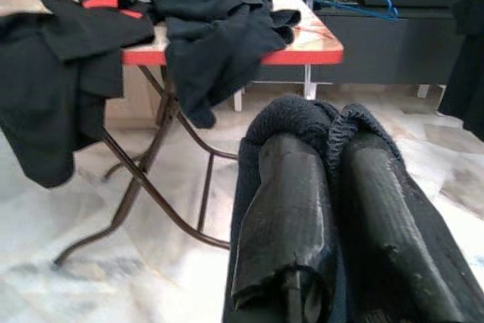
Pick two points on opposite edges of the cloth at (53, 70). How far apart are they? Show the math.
True span ≈ 23.3 cm
Opposite edges: (13, 149), (86, 7)
Apparent span = √((86 - 13)² + (149 - 7)²) = 160 px
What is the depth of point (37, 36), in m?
0.441
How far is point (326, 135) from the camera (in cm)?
8.0
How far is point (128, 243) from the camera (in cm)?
109.4
